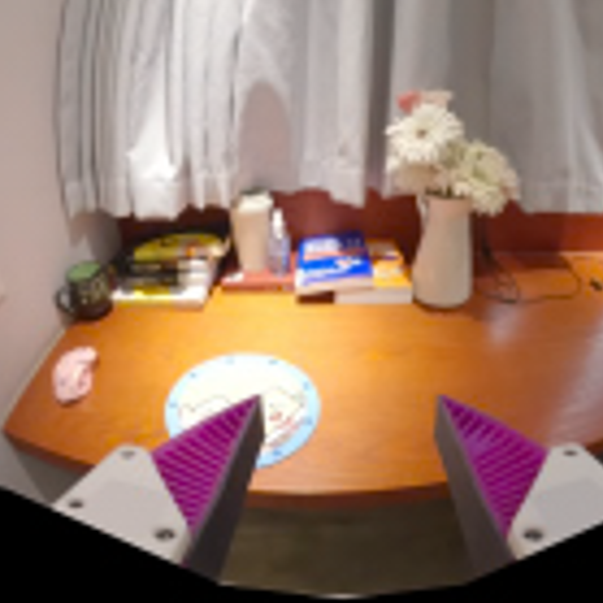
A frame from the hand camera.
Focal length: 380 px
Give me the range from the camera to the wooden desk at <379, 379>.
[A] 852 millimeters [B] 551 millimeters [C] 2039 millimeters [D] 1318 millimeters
B
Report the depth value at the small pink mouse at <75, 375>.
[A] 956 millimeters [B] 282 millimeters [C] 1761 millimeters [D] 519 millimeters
D
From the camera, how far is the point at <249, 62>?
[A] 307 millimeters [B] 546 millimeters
B
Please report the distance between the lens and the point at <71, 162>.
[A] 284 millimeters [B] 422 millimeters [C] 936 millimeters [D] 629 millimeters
D
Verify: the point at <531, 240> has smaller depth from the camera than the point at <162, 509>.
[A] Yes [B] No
B
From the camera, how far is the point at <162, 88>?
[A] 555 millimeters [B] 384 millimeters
A
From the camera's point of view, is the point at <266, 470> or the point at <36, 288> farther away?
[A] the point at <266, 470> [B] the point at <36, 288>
B
